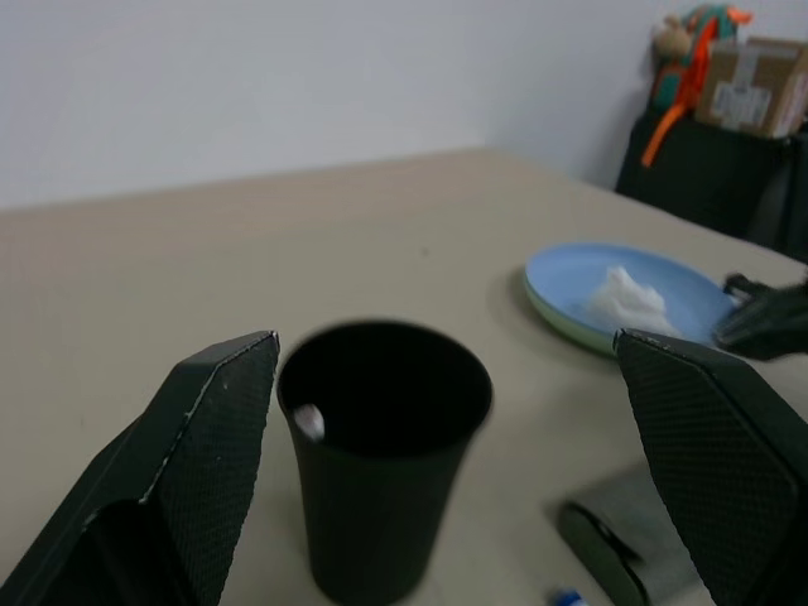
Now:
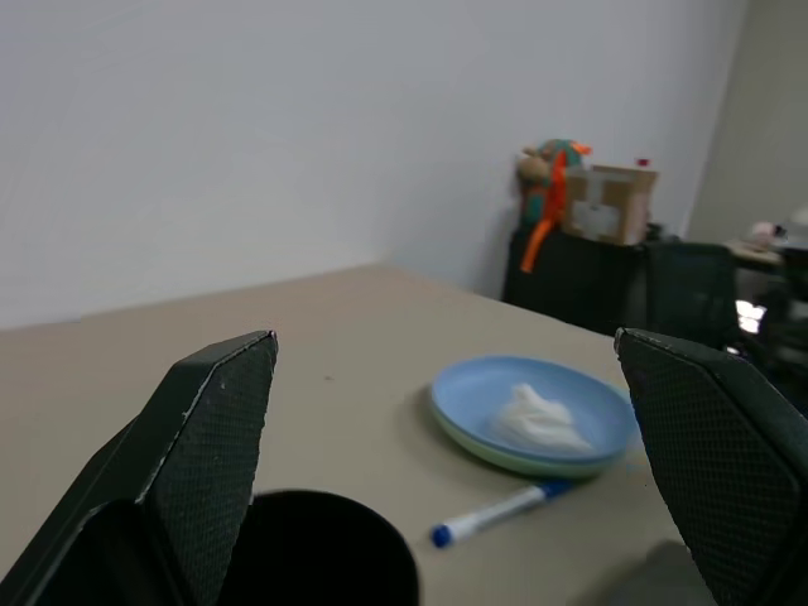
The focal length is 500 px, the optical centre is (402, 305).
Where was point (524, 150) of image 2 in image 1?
[665, 20]
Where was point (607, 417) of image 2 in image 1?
[704, 311]
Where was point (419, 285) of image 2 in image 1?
[527, 172]
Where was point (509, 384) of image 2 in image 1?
[605, 268]
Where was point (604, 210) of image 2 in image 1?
[753, 93]
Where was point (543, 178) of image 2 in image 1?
[683, 55]
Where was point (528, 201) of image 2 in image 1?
[660, 82]
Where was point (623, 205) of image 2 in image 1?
[778, 87]
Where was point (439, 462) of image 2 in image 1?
[526, 334]
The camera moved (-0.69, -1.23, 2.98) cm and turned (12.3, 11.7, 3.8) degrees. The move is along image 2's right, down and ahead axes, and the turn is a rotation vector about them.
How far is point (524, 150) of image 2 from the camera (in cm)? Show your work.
In image 1: (665, 20)
Lens distortion: small
With the camera's turn undone = (665, 20) rotated by (-12.3, -11.7, -3.8) degrees = (516, 153)
Disparity in x = 516 − 524 = -8 px, too small to triangulate
Depth by eye ≈ 115.6 cm
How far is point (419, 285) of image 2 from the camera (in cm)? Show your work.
In image 1: (527, 172)
Lens distortion: small
With the camera's turn undone = (527, 172) rotated by (-12.3, -11.7, -3.8) degrees = (415, 280)
Disparity in y = 280 − 285 = -5 px, too small to triangulate
Depth by eye ≈ 85.5 cm
